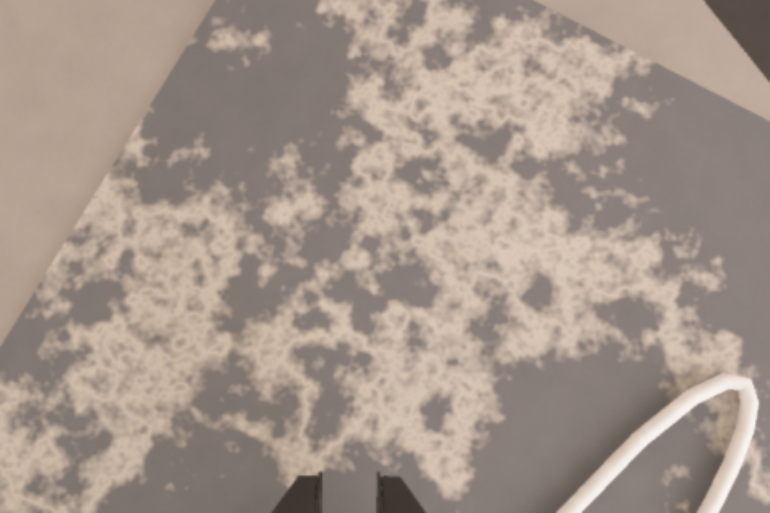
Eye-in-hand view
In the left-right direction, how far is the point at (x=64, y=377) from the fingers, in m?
left by 0.120 m

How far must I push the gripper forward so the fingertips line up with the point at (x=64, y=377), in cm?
approximately 15.1 cm

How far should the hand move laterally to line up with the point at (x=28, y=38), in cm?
left by 14.4 cm

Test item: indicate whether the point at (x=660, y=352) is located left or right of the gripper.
right

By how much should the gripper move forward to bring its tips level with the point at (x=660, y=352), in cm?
approximately 15.7 cm

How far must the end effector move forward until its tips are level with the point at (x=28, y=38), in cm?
approximately 22.1 cm

